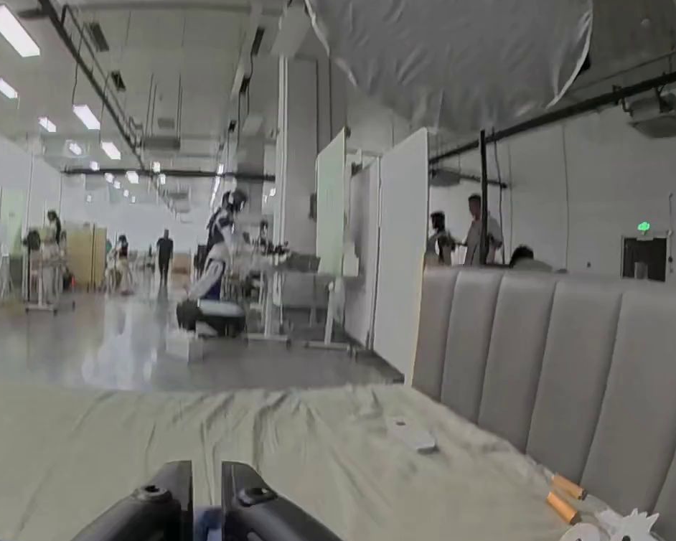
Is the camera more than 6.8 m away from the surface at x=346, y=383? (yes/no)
no
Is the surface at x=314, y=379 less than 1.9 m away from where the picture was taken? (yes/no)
no
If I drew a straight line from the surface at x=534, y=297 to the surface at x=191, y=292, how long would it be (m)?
approx. 3.74 m
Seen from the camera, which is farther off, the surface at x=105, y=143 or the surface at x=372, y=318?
the surface at x=105, y=143
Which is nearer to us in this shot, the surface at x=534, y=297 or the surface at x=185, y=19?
the surface at x=534, y=297
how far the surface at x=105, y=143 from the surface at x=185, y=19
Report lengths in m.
approx. 2.85 m
